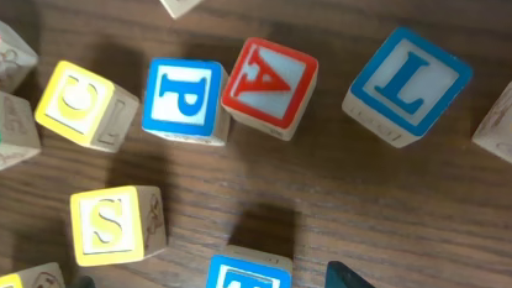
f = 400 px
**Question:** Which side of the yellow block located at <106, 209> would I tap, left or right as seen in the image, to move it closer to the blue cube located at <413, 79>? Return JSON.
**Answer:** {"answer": "left"}

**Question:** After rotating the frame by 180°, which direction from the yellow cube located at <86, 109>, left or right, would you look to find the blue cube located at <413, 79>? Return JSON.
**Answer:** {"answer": "left"}

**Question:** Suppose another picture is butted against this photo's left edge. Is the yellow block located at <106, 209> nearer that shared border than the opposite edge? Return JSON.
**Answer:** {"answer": "yes"}

